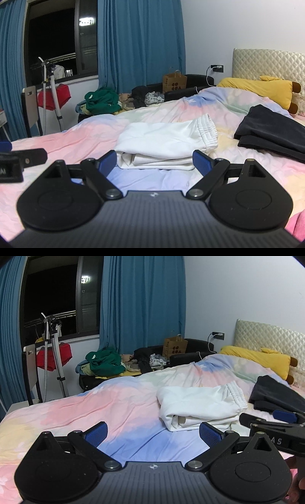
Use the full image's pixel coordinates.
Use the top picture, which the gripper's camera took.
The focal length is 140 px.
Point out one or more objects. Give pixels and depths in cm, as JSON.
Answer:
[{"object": "folded white garment", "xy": [166, 142], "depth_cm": 43.0}, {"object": "folded dark garment", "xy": [272, 131], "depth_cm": 38.4}, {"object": "quilted headboard", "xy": [267, 63], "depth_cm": 105.3}, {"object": "green garment", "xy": [101, 101], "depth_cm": 153.2}, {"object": "brown paper bag", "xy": [174, 82], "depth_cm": 215.8}, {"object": "yellow plush pillow", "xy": [259, 90], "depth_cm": 102.7}]

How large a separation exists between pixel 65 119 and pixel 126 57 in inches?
50.45

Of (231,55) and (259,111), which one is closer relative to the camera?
(259,111)

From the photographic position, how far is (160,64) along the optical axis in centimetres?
230.5

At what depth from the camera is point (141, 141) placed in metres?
0.435

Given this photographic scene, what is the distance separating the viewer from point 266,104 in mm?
620

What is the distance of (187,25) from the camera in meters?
2.118

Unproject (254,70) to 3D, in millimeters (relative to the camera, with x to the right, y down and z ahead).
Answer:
(1094, -560, 1225)

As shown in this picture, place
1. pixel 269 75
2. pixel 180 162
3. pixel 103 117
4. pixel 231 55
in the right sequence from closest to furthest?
pixel 180 162
pixel 103 117
pixel 269 75
pixel 231 55

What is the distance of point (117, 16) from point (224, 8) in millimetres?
1535

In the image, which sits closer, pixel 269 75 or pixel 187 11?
pixel 269 75

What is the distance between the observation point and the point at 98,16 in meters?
1.471

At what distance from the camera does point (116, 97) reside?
172.7cm

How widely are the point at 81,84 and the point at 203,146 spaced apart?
1.944 m

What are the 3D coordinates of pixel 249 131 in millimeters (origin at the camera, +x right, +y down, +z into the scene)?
(351, 40, 444)

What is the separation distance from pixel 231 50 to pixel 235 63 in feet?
0.834

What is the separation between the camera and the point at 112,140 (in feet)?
1.787

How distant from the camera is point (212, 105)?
88.4cm
